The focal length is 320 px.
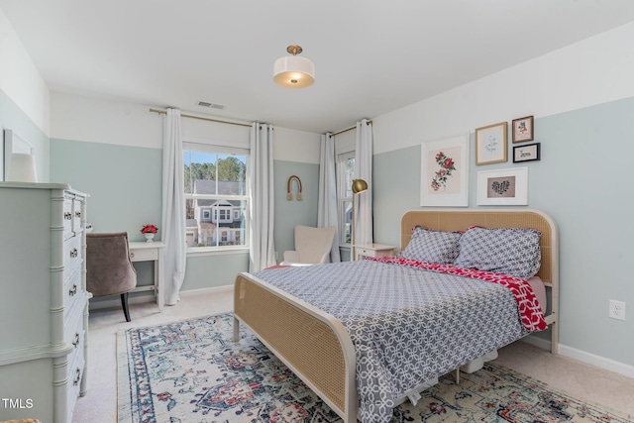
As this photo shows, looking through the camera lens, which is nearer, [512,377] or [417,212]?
[512,377]

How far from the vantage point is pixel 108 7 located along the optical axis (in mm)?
2062

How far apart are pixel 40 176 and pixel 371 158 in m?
3.69

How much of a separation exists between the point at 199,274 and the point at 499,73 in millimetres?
4145

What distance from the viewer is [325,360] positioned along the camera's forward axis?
1.60 meters

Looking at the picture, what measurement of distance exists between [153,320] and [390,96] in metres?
3.51

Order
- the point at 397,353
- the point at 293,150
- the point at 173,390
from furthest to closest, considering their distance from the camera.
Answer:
the point at 293,150, the point at 173,390, the point at 397,353

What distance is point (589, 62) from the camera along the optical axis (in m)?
2.44

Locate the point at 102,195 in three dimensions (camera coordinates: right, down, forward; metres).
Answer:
(-2.49, -0.18, 3.76)

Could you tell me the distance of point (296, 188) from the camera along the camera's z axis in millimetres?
5129

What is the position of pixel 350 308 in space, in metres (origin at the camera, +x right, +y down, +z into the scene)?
(0.18, 0.52, 1.75)

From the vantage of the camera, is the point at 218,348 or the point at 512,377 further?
the point at 218,348

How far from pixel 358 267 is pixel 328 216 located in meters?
2.12

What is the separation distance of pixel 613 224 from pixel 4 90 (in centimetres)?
433

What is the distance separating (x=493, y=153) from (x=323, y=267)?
1.92 metres

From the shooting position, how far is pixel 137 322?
10.8 ft

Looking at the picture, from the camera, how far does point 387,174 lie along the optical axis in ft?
13.8

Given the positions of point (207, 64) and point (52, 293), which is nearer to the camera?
point (52, 293)

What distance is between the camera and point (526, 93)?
281cm

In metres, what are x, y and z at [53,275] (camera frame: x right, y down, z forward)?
(-1.04, 0.25, 1.28)

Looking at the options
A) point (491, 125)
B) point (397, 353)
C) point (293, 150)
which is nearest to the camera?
point (397, 353)

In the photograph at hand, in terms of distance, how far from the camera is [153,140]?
4.05 m

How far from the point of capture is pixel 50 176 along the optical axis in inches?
137
